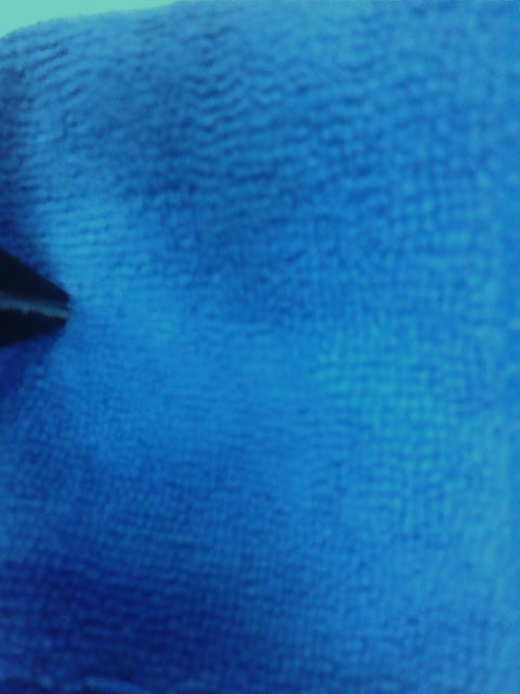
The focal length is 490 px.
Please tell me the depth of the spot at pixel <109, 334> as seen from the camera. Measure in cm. 9.8 cm.
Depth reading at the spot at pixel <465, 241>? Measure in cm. 7.2 cm.
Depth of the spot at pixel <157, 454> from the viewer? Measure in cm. 9.7 cm.
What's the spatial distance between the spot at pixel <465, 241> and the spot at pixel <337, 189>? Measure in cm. 2.1 cm.
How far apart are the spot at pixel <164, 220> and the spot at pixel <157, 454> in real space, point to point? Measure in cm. 4.5 cm.
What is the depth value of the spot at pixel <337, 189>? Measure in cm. 7.7 cm.
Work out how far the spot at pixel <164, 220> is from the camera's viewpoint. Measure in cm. 8.8 cm.
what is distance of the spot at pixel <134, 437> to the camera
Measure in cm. 9.9 cm.
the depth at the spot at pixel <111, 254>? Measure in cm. 9.4 cm.
